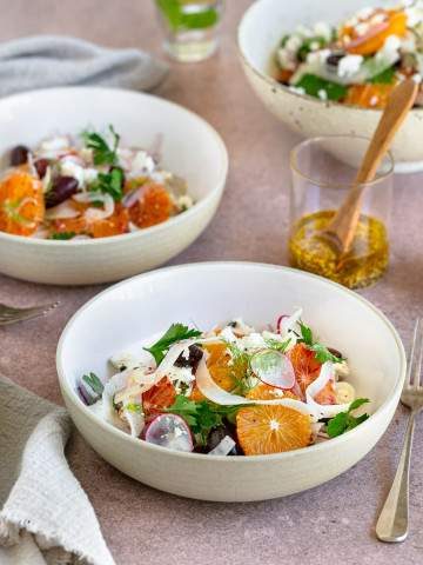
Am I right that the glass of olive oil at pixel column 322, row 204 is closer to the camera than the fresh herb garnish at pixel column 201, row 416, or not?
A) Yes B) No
B
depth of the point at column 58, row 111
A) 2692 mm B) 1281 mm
B
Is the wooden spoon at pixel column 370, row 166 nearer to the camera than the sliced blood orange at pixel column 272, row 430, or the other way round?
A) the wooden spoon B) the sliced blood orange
B
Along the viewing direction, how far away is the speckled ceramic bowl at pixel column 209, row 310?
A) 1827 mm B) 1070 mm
B
